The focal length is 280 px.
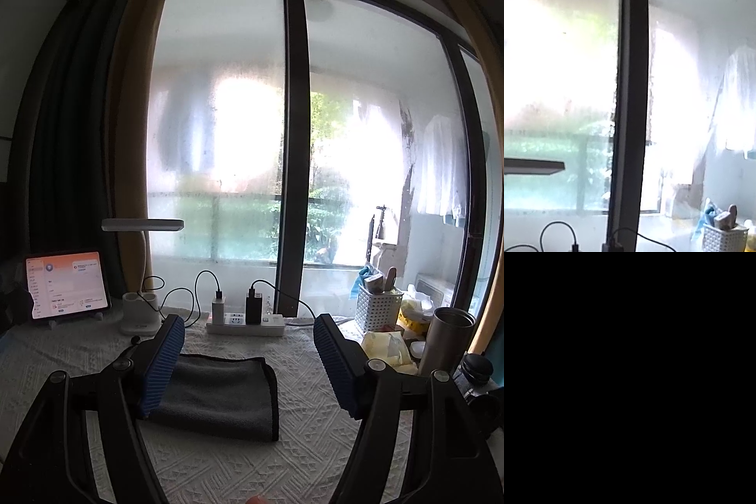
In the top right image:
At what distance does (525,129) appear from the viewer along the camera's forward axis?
0.680 metres

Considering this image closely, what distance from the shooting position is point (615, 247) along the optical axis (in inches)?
21.36

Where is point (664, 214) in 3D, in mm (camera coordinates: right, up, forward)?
(115, -272, 846)

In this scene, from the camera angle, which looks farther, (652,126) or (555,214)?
(652,126)

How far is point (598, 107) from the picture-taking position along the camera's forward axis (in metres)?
0.778

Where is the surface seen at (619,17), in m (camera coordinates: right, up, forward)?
(-0.021, 0.342, 0.829)

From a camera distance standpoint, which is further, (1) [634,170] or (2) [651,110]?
(2) [651,110]

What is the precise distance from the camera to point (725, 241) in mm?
627

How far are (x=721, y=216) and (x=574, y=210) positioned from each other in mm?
399

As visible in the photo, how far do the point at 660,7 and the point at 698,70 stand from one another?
242 millimetres

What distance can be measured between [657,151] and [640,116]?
124 mm

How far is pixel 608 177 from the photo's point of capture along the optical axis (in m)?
0.781

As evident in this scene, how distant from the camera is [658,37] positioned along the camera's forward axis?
85.5cm

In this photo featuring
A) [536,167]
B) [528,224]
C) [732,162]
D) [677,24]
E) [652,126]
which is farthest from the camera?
[732,162]

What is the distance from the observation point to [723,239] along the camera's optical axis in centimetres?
62.9

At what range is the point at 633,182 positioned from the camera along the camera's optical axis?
763 millimetres

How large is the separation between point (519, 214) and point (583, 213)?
0.180m

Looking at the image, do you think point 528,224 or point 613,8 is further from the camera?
point 613,8

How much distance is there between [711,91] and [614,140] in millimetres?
407

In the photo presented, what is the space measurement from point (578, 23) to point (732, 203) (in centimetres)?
84.1

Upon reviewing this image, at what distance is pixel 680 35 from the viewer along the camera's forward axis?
2.950 ft

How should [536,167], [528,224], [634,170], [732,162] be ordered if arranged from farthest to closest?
[732,162] > [634,170] > [528,224] > [536,167]

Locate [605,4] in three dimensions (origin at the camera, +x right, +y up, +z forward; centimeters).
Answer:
(-6.0, 38.2, 81.3)
